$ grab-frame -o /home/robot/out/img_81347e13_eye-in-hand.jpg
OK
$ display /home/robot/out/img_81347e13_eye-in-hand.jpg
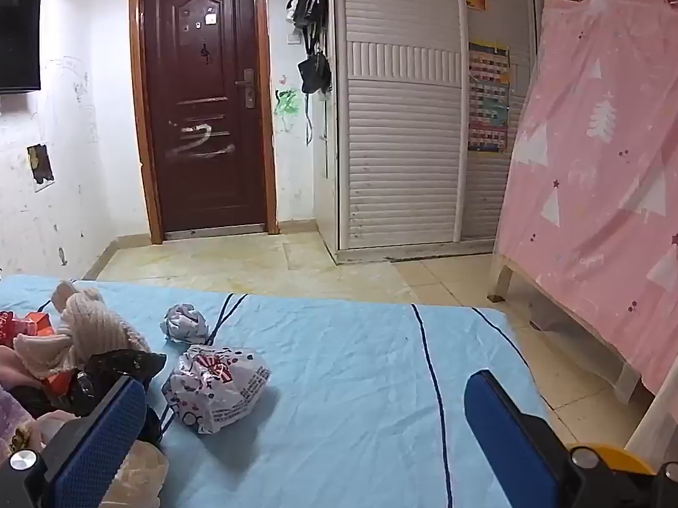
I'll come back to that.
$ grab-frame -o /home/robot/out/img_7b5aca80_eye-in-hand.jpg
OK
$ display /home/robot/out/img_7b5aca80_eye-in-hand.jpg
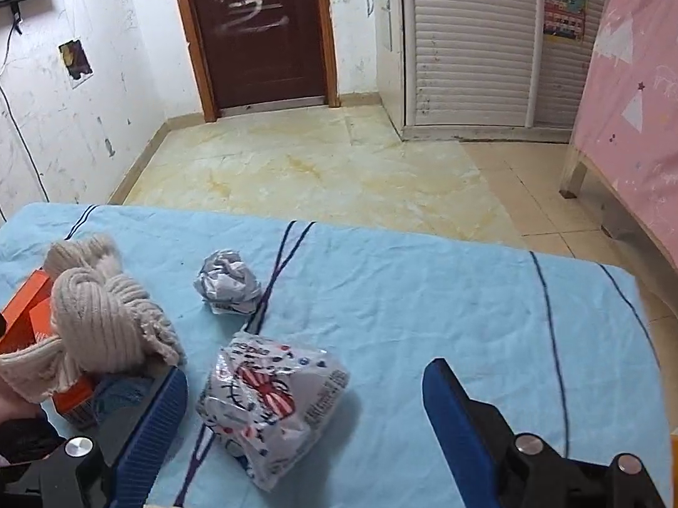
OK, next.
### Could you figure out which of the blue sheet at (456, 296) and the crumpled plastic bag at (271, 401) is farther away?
the blue sheet

